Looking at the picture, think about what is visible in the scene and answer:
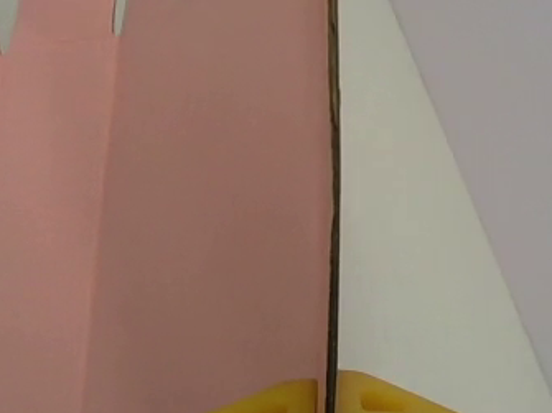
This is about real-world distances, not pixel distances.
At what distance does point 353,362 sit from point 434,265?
12.7 centimetres

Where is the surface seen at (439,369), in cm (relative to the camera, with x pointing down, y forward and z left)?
(11.5, 45.6, -11.6)

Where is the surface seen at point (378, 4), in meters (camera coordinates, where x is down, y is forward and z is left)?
(-0.189, 0.585, -0.095)

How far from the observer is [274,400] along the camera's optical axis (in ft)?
0.28

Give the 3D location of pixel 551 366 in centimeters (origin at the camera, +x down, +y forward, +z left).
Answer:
(13.0, 51.8, -22.4)

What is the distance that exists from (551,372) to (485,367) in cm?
7.2

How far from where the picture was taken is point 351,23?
54.4 cm

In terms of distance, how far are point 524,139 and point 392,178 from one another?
0.383 feet

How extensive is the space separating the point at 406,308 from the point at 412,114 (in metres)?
0.18

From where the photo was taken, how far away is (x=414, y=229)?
1.625ft

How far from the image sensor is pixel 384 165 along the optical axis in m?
0.50

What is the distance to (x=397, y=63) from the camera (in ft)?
1.86

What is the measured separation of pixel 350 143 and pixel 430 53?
0.15 meters

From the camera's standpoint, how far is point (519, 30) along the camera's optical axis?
50.1cm

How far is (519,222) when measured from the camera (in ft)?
1.72

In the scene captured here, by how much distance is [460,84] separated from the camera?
0.55 meters

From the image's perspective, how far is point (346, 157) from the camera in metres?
0.47
